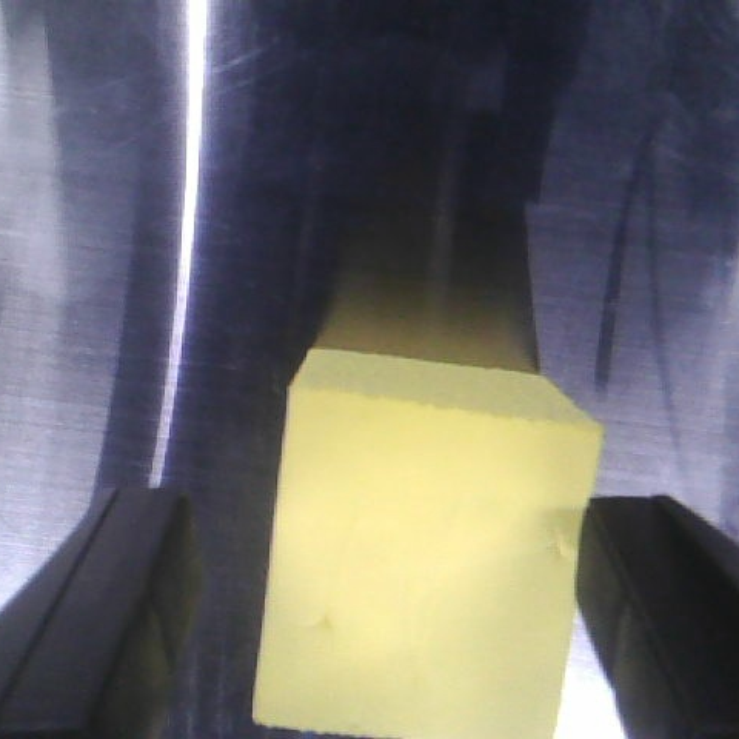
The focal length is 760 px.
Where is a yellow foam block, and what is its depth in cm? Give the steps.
Position in the image: (438, 481)
Opposite edges: (274, 534), (573, 569)
Size in the image = √((573 - 274)² + (569 - 534)²) = 301 px
Actual size ≈ 4.7 cm
Distance = focal length · actual size / size in the image = 760 · 4.7 / 301 = 11.9 cm
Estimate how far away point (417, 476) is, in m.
0.12
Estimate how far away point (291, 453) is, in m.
0.12
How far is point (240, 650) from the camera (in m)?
0.18
